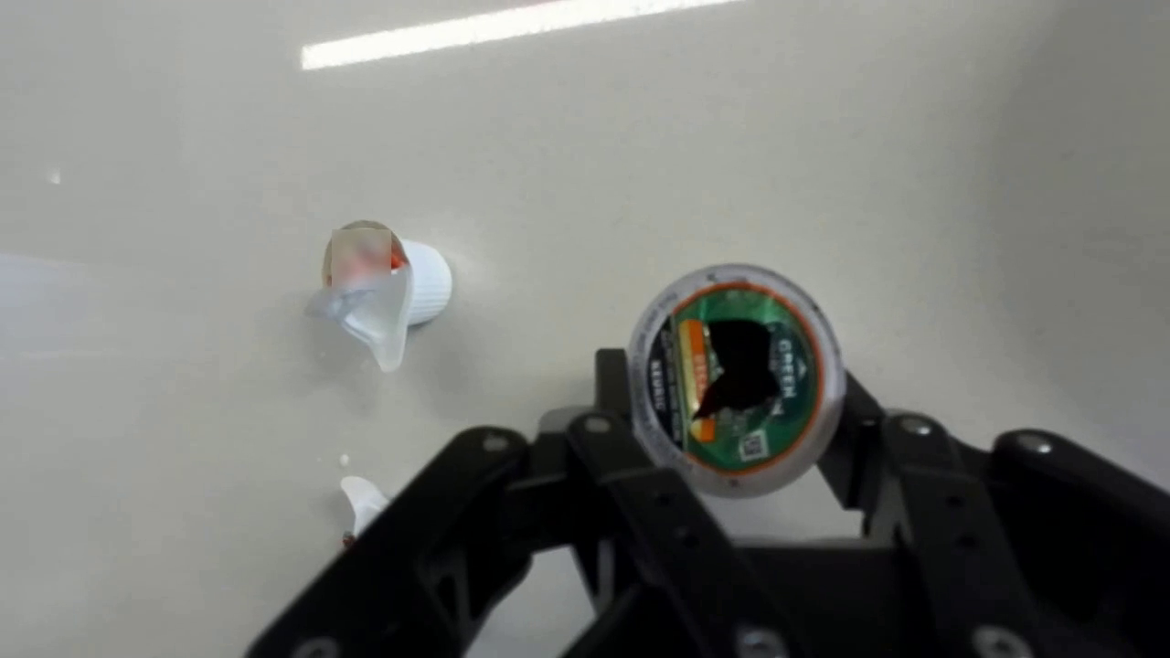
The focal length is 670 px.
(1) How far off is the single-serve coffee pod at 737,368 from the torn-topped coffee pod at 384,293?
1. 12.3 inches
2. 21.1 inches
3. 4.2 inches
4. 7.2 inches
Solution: 3.
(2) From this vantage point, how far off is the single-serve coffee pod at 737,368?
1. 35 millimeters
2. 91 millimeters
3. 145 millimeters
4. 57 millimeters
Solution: 3.
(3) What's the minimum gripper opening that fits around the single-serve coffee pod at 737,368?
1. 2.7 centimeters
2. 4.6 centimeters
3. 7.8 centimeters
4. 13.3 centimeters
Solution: 2.
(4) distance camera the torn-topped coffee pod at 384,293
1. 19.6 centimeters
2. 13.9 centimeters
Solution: 1.
